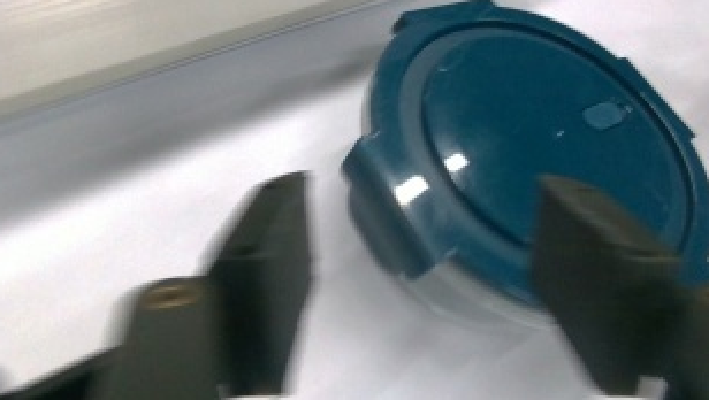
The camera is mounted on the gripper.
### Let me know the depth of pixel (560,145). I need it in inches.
Approximately 7.4 inches.

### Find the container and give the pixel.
(528,155)

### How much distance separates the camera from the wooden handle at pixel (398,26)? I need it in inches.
This photo doesn't show any wooden handle.

